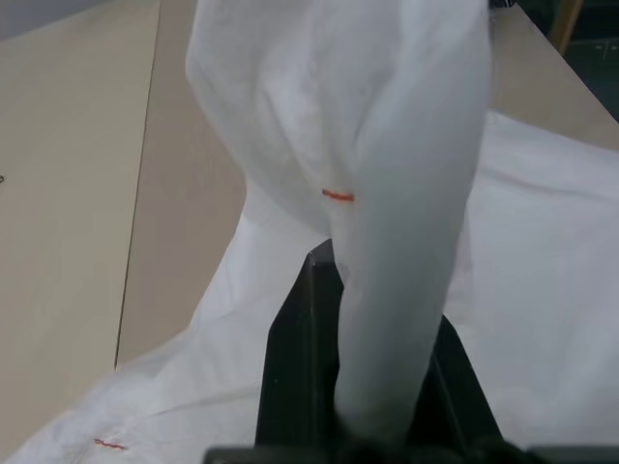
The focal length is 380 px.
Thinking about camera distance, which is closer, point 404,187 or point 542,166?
point 404,187

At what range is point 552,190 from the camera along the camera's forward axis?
0.230 meters

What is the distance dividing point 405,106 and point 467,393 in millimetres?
51

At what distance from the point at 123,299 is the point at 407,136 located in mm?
269

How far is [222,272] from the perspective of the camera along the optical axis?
0.248 metres

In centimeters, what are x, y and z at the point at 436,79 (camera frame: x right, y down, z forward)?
(2.3, -2.7, 6.6)

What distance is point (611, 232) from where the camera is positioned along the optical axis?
0.692ft

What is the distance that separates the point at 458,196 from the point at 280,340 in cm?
4.2

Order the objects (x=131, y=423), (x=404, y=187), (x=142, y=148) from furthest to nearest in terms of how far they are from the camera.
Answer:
(x=142, y=148) > (x=131, y=423) > (x=404, y=187)

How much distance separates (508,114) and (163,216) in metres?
0.267

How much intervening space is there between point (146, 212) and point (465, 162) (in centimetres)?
28.8

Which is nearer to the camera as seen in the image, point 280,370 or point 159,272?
point 280,370

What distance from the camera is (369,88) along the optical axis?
7.9cm

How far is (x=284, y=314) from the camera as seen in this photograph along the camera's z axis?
0.248 ft

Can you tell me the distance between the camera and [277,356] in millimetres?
70

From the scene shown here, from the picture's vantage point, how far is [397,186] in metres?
0.066

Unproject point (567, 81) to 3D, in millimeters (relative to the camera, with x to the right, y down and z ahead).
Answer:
(187, -109, 267)

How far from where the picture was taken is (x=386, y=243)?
2.60 inches

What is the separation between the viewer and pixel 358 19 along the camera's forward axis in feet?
0.278

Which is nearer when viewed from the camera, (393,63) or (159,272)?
(393,63)

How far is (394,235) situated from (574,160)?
0.232 metres

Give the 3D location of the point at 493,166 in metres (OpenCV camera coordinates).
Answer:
(0.123, -0.044, 0.247)

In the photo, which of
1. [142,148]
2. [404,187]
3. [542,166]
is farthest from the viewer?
[142,148]
